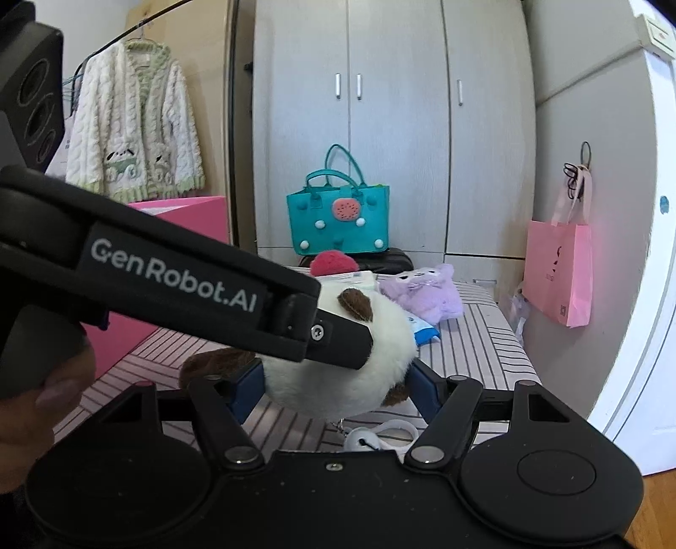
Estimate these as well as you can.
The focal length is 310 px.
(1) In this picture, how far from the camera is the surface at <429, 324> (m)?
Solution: 0.260 meters
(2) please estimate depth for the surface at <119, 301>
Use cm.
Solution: 4.5 centimeters
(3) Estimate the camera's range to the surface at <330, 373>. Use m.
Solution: 0.130 meters
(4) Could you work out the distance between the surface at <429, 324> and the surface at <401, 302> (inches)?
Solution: 1.7 inches
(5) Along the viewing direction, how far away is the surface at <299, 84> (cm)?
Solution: 92.7 centimeters
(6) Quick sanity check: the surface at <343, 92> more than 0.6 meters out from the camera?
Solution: yes
